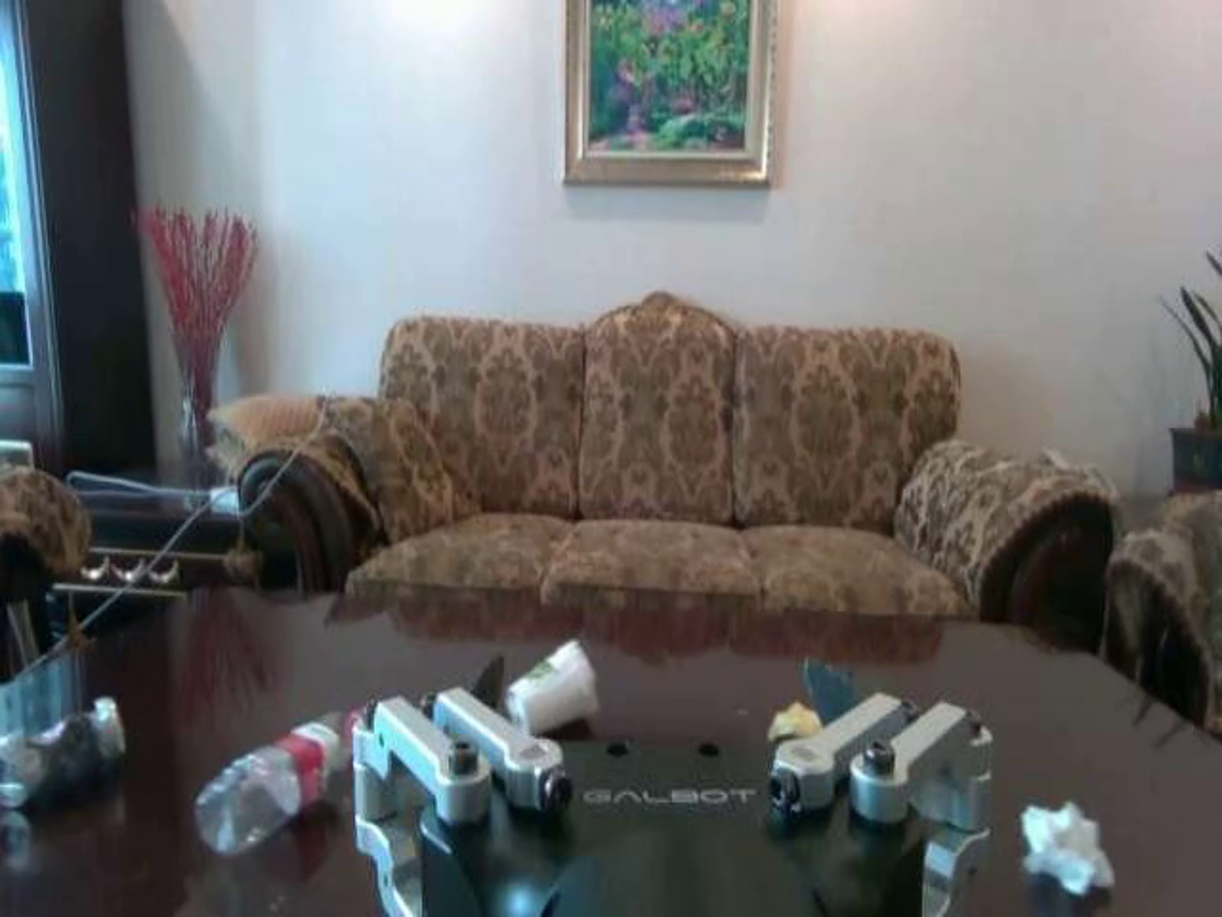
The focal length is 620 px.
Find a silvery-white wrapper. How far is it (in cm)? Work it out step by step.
Position in the image: (1062, 839)
Edges: (1030, 853), (1101, 846)
Size in the image = sqrt((1101 - 1030)^2 + (853 - 846)^2) = 71 px
Actual size: about 6.3 cm
Distance = focal length * actual size / size in the image = 620 * 6.3 / 71 = 55.0 cm
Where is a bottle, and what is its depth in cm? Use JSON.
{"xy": [281, 778], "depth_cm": 58.7}
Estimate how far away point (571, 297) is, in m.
2.429
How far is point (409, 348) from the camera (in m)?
2.192
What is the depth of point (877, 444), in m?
2.023
